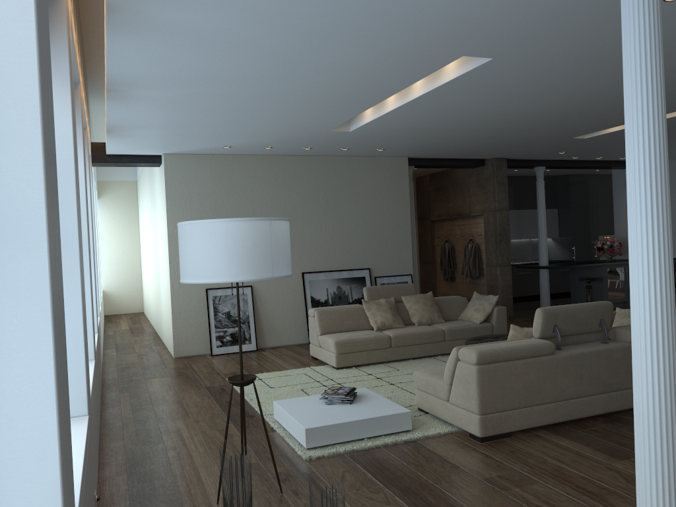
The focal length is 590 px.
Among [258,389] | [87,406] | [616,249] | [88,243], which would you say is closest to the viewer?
[87,406]

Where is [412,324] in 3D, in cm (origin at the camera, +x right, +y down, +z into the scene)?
(103, 98, 811)

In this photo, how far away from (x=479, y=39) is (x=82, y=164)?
3.33 metres

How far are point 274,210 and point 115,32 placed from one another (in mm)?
5402

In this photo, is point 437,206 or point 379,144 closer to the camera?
point 379,144

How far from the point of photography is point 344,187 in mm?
9564

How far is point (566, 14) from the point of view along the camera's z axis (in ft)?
12.7

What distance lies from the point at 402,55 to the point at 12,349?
382 cm

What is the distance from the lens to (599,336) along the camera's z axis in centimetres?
516

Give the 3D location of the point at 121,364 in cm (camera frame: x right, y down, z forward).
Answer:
(-305, 157, 827)

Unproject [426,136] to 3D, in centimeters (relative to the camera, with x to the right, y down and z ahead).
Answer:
(123, -163, 819)

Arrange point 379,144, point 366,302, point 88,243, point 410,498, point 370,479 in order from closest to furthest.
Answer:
1. point 410,498
2. point 370,479
3. point 88,243
4. point 366,302
5. point 379,144

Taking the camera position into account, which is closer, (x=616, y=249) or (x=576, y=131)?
(x=576, y=131)

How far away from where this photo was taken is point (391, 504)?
346 cm

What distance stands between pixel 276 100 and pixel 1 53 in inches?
174

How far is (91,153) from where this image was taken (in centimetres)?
844

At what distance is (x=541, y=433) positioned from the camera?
15.0ft

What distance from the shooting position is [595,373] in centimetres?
479

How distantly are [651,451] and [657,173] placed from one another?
1172 millimetres

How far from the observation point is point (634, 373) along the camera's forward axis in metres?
2.54

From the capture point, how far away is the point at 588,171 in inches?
548

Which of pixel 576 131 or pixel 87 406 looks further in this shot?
pixel 576 131

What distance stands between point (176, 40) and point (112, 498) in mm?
3051
